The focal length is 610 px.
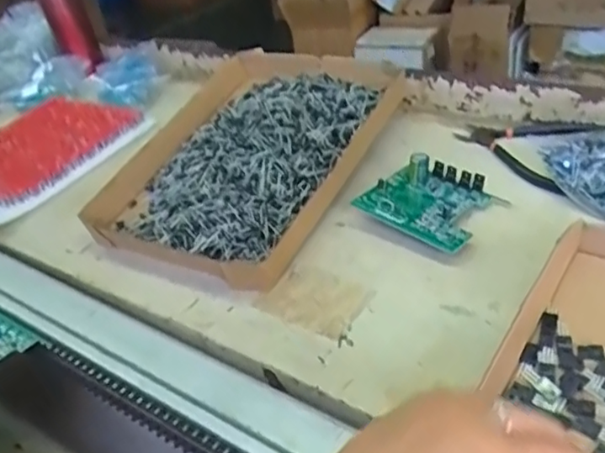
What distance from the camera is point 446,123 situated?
2.419 ft

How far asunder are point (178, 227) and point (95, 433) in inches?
8.39

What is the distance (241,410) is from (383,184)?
26.9 cm

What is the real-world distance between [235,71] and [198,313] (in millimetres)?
366

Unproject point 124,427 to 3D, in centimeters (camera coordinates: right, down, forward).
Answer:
(-17.4, 19.6, 59.6)

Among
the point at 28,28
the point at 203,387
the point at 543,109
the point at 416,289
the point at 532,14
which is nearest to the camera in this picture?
the point at 203,387

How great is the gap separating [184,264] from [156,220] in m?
0.090

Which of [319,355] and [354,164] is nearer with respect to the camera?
[319,355]

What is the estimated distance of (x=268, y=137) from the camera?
657 millimetres

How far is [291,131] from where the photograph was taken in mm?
650

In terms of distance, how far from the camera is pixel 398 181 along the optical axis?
59.4cm

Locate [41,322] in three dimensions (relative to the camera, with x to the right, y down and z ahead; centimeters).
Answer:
(-23.1, 8.5, 54.2)

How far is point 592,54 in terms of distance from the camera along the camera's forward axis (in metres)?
2.531

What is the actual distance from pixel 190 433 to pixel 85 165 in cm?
47.7

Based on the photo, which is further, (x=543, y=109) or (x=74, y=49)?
(x=74, y=49)

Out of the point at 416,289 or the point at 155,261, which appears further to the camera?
the point at 155,261

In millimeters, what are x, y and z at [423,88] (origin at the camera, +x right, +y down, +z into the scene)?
(143, -163, 727)

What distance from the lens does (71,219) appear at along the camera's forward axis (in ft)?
2.516

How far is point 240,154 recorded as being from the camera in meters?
0.653

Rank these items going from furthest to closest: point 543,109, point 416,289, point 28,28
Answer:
point 28,28, point 543,109, point 416,289

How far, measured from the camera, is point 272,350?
473mm

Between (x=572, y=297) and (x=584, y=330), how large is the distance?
1.13 inches

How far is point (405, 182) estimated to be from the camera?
59.3cm
